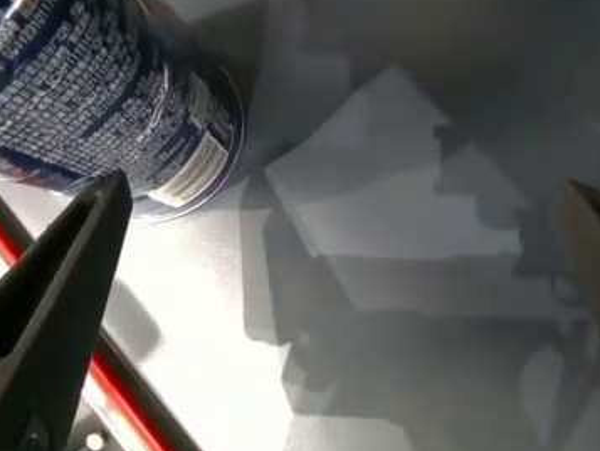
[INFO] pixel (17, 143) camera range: 11 cm
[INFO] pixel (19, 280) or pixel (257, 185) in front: pixel (19, 280)
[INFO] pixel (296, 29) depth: 21 cm
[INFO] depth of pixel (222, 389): 19 cm
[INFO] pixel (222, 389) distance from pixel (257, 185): 7 cm
